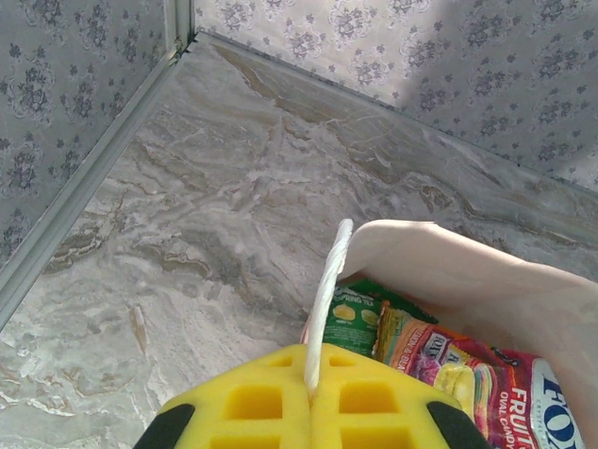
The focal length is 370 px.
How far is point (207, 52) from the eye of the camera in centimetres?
58.1

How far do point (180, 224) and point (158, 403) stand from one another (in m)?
0.19

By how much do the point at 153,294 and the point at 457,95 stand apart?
53.8 cm

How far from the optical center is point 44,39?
1.174 ft

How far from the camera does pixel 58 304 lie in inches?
14.63

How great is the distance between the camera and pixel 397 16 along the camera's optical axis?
20.33 inches

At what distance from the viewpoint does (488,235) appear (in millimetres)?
552

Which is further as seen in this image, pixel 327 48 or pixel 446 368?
pixel 327 48

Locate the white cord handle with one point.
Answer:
(328, 291)

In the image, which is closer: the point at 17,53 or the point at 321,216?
the point at 17,53

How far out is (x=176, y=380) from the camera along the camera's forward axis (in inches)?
14.45

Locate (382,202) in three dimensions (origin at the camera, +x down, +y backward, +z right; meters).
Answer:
(-0.032, -0.531, 0.120)

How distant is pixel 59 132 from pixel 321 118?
1.151 feet

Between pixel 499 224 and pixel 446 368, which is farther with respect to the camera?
pixel 499 224

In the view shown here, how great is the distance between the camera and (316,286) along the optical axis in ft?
1.47

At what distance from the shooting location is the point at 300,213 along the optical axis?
1.605ft

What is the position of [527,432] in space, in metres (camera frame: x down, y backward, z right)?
(0.131, -0.229, 0.144)

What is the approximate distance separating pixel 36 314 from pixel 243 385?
1.275 feet
